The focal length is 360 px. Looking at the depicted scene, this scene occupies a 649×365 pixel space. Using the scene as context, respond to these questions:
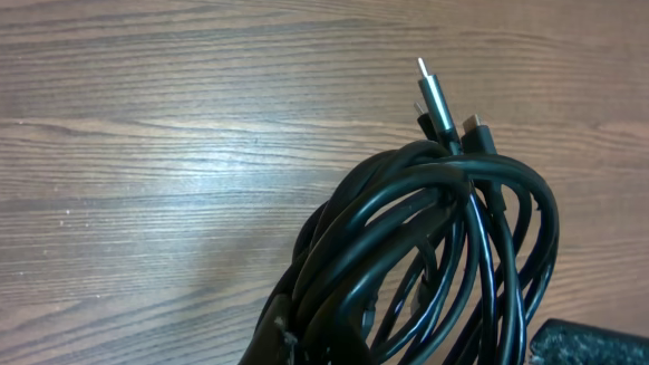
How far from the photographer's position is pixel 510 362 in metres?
0.115

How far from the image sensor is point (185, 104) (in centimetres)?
35.5

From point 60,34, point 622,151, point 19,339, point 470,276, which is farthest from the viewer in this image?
point 622,151

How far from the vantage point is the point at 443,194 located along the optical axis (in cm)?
9.9

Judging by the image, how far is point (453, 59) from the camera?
450 mm

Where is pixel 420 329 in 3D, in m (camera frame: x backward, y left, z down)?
(-0.129, -0.035, 0.053)

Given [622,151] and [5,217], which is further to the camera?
[622,151]

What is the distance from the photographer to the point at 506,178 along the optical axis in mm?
112

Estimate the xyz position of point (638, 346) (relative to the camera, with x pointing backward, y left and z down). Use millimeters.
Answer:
(-110, -95, 49)

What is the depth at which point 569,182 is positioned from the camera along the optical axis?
487mm

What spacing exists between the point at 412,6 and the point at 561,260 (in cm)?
37.5

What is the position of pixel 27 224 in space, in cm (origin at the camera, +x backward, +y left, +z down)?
(-30.8, 26.0, 3.7)

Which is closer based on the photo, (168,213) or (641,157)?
(168,213)

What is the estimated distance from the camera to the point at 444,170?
95 mm

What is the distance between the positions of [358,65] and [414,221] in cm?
35.4

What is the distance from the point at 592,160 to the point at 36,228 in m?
0.656

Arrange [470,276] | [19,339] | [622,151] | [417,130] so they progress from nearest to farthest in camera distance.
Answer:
[470,276], [19,339], [417,130], [622,151]

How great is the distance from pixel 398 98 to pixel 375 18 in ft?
0.320

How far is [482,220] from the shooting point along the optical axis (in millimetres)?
124

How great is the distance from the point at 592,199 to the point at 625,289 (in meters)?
0.133

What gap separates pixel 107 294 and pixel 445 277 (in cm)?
31.4

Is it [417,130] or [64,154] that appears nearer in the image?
[64,154]

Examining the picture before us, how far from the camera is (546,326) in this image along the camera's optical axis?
0.122m
